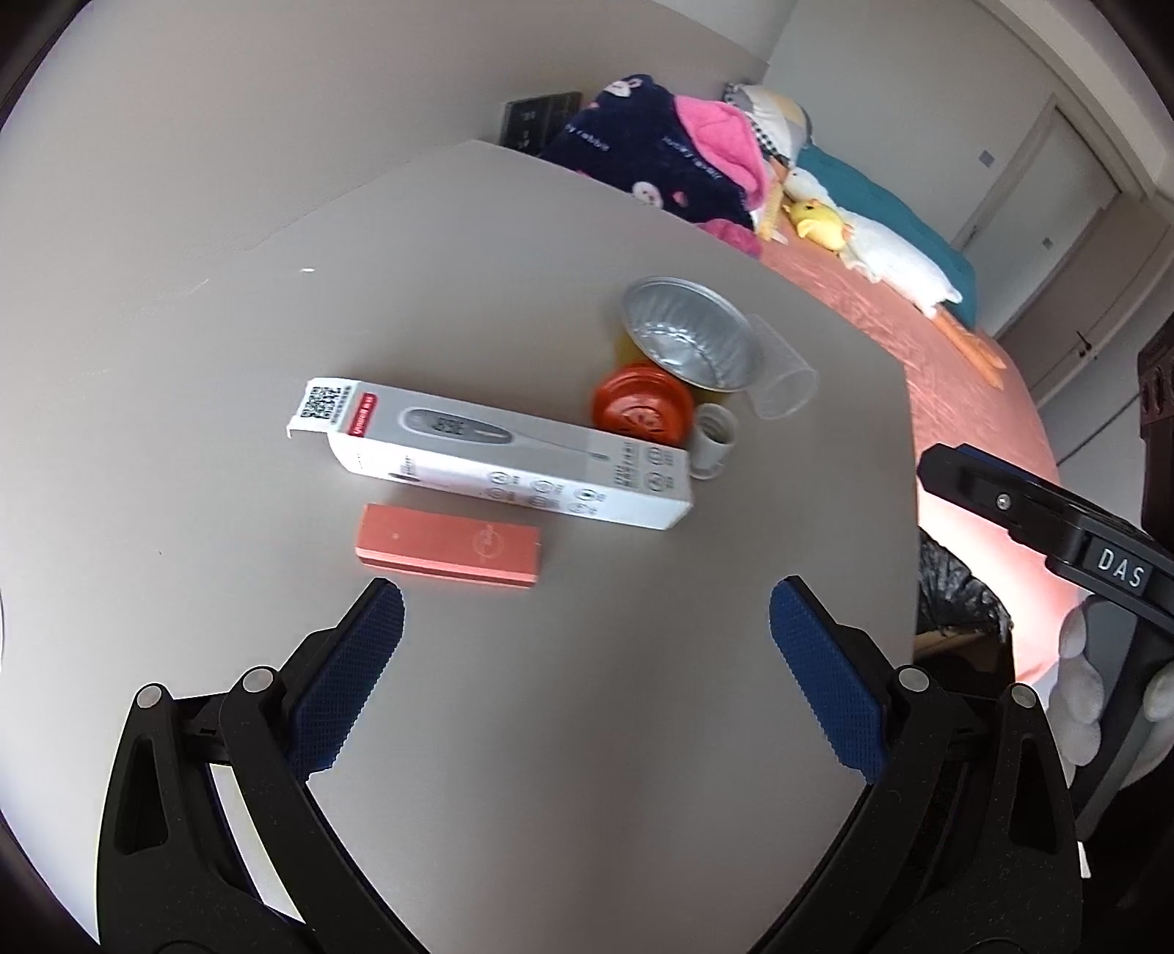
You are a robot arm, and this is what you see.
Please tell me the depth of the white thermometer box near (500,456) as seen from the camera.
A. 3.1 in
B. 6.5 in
B
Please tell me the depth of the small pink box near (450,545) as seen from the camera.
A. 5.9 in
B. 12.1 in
A
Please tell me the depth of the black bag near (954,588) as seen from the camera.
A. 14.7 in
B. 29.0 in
A
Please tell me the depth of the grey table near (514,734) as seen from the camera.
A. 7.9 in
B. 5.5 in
B
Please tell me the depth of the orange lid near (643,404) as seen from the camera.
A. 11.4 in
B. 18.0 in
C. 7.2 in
C
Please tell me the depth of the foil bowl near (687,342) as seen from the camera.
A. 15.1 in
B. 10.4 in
B
